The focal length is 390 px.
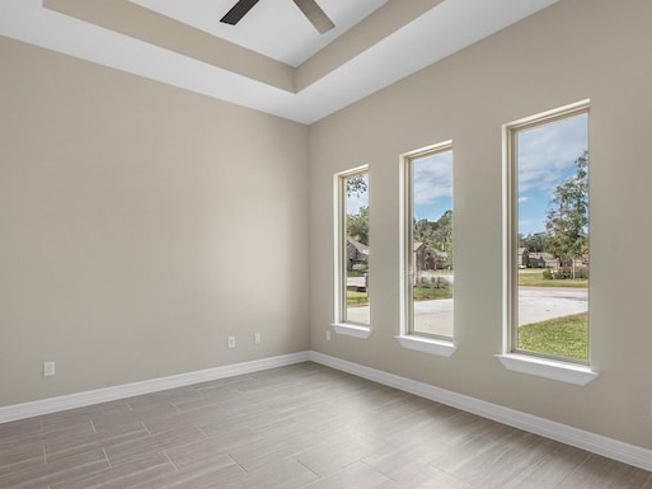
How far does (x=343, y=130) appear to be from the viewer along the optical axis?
15.5 feet

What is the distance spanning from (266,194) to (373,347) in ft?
7.25

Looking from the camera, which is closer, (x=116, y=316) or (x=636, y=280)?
(x=636, y=280)

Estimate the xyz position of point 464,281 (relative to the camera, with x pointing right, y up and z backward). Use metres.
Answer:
(1.19, -0.32, -3.35)

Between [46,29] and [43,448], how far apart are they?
10.4 ft

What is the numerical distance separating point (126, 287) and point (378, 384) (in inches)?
106

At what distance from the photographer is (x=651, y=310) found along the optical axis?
236cm

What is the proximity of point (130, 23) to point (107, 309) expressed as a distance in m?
2.49

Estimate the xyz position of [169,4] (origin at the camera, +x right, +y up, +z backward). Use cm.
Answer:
(-128, 197, -332)

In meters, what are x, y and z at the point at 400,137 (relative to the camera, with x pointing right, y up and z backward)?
(0.76, 1.07, -4.01)

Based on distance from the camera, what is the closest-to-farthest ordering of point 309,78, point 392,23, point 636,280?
point 636,280 → point 392,23 → point 309,78

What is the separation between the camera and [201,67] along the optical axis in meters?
3.79

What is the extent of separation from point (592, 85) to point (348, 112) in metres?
2.56

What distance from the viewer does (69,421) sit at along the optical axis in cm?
316

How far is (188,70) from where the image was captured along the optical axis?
384 centimetres

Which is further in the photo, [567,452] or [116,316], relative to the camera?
[116,316]

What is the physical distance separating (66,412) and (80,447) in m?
0.82

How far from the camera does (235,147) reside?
4613mm

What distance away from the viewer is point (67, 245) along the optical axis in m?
3.51

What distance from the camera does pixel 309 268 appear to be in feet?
17.2

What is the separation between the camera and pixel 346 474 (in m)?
2.34

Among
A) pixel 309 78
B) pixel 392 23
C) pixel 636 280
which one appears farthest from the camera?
pixel 309 78
